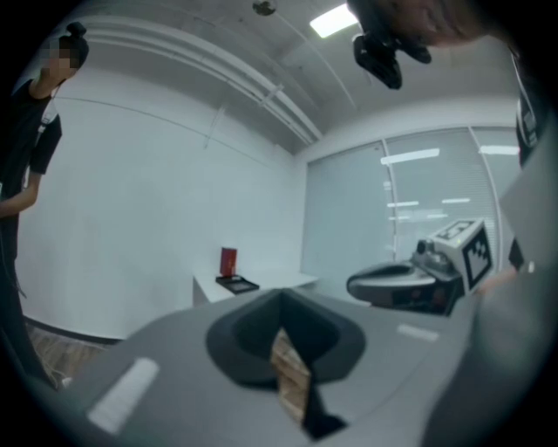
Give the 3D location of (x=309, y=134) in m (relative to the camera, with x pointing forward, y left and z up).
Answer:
(1.739, -0.435, 1.340)

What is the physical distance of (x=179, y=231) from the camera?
3.193ft

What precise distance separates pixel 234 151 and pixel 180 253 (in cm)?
120.2

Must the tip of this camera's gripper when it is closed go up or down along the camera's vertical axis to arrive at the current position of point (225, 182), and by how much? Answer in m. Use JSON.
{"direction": "up", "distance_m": 0.492}

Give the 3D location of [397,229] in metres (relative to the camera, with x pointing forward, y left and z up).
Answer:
(0.996, -1.097, -0.051)

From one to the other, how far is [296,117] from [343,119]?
0.736 meters

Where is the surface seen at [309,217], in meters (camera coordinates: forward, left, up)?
(1.702, -0.391, 0.078)

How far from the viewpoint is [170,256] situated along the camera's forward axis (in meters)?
0.908

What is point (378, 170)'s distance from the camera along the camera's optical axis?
1182 millimetres

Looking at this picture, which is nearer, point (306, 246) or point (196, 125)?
point (196, 125)

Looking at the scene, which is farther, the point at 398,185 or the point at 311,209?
the point at 311,209

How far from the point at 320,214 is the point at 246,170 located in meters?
1.048

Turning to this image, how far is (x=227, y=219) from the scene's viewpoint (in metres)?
1.298

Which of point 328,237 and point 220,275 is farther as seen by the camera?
point 328,237

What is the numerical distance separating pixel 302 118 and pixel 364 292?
195.2 cm

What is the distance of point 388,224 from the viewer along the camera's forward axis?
1.068m

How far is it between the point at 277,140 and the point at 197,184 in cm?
146.4

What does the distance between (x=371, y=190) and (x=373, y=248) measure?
606mm

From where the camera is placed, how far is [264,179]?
165.0 cm

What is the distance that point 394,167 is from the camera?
1.068 meters

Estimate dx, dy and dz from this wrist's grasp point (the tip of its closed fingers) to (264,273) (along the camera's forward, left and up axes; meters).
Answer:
(1.322, 0.184, -0.513)

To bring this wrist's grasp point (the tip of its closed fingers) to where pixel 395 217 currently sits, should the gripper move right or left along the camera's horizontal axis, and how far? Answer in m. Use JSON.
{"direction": "right", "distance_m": 1.092}

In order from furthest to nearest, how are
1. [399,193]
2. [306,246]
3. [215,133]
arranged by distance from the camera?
[306,246]
[215,133]
[399,193]

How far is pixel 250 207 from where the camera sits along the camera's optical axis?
1.497 meters

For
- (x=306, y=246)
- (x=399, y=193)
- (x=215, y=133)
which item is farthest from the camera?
(x=306, y=246)

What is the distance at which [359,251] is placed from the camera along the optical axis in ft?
4.019

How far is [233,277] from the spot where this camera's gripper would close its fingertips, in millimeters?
1098
